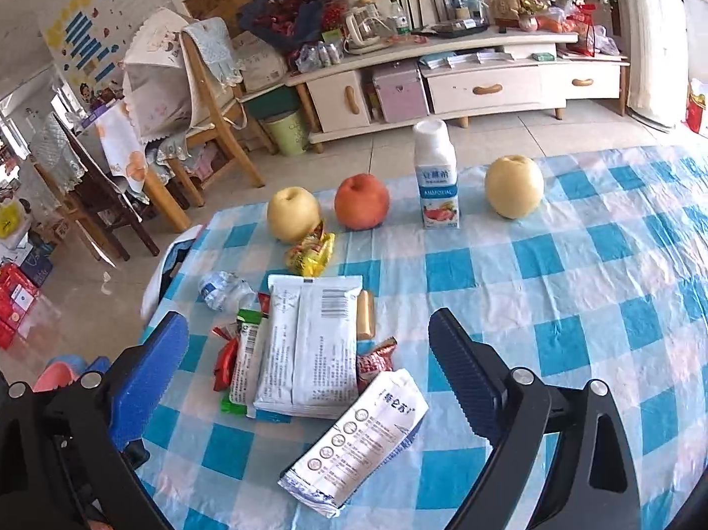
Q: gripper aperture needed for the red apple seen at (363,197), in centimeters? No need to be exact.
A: I'd estimate 8 cm.
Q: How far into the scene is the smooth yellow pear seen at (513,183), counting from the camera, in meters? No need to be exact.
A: Roughly 0.30 m from the viewpoint.
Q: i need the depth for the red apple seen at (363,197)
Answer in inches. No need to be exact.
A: 15 in from the camera.
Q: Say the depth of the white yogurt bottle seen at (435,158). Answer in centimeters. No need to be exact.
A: It's about 31 cm away.
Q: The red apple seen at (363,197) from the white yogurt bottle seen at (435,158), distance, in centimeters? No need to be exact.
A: 11 cm or so.
